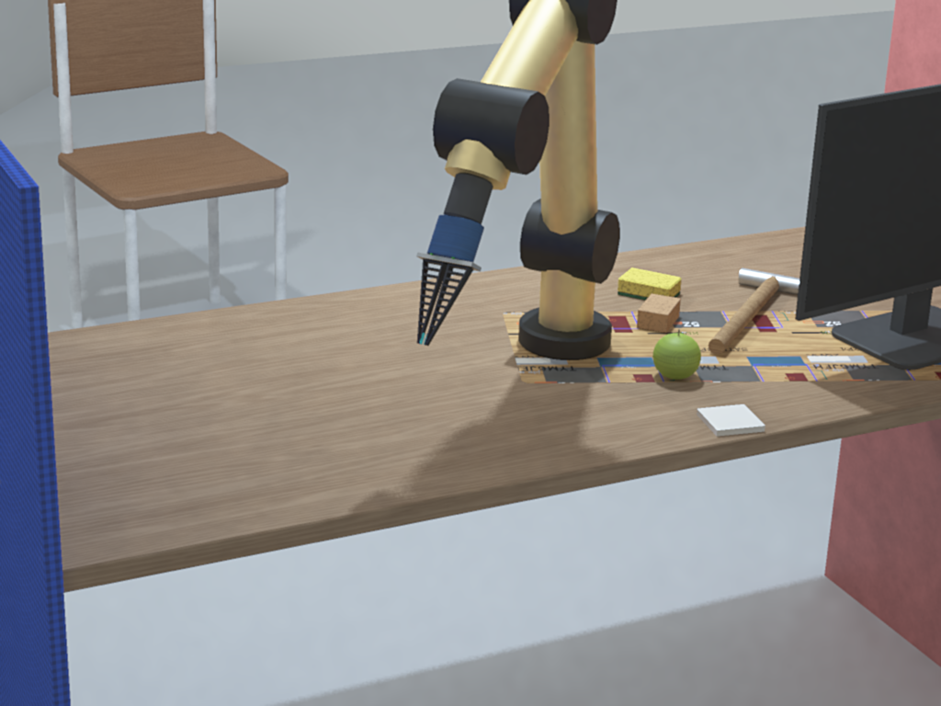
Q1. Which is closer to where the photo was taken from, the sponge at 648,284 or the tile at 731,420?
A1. tile

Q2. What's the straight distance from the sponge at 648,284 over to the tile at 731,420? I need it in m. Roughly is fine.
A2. 0.5

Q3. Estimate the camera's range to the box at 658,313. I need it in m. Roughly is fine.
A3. 2.8

